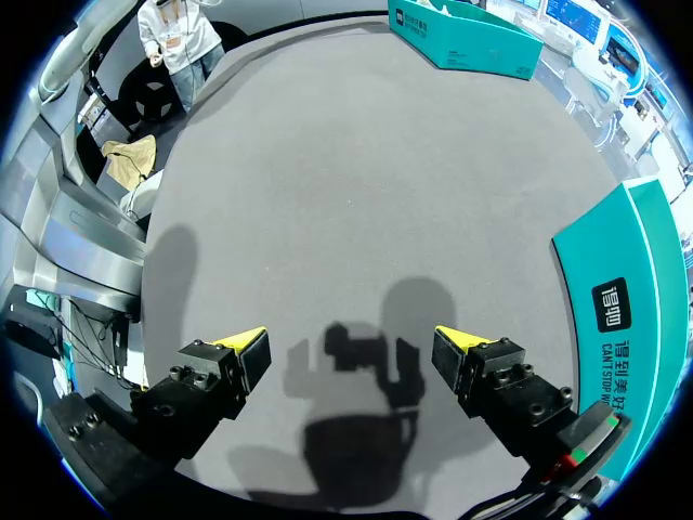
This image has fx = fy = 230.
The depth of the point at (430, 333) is 0.202 m.
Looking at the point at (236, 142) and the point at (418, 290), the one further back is the point at (236, 142).
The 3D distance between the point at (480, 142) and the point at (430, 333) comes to 0.274 m.
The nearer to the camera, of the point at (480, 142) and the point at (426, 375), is the point at (426, 375).
